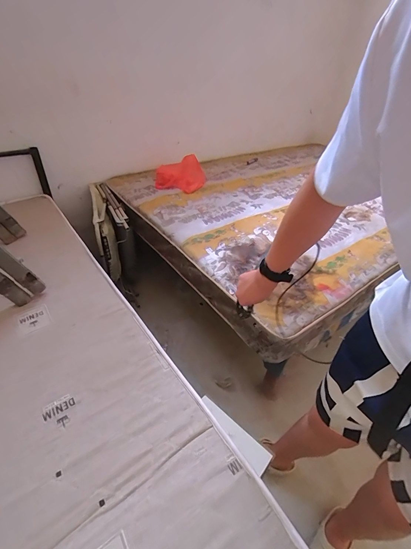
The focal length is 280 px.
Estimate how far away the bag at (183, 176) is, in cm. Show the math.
Edge pixels: (155, 175), (205, 176)
Real span ≈ 29.7 cm
Span in pixels = √((205 − 155)² + (176 − 175)²) = 50 px
Distance = focal length × real span ÷ span in pixels = 280 × 29.7 ÷ 50 = 166.3 cm
